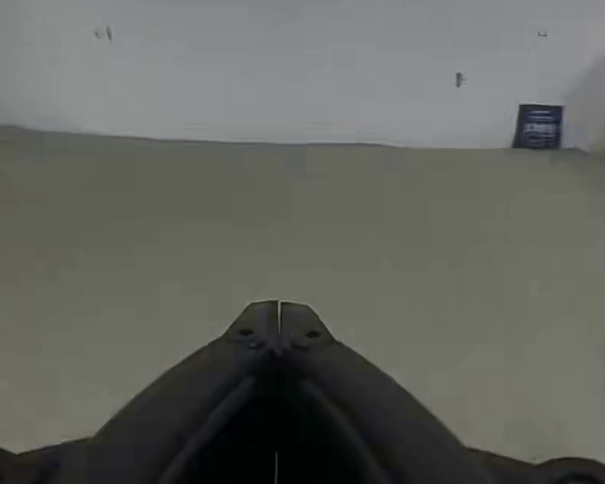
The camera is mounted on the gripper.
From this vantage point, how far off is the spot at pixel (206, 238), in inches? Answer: 26 inches.
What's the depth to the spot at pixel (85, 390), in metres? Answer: 0.39 metres.
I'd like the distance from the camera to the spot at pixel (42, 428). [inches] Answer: 14 inches.
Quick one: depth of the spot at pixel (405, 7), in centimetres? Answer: 99 centimetres.
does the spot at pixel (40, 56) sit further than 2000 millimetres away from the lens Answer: No.
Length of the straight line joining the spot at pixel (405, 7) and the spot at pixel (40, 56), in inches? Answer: 39 inches.
